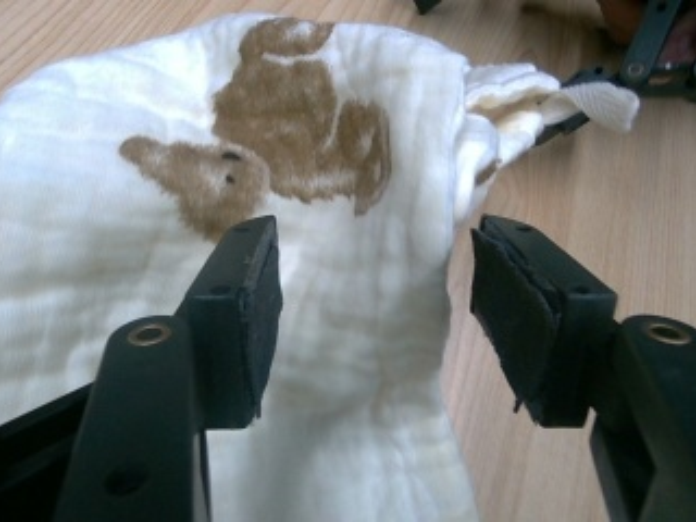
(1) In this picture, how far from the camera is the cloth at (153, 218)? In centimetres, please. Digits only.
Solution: 14.7
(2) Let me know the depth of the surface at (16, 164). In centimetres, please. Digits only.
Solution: 13.4
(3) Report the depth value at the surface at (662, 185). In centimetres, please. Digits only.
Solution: 22.7
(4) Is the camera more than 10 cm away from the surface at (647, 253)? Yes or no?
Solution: yes
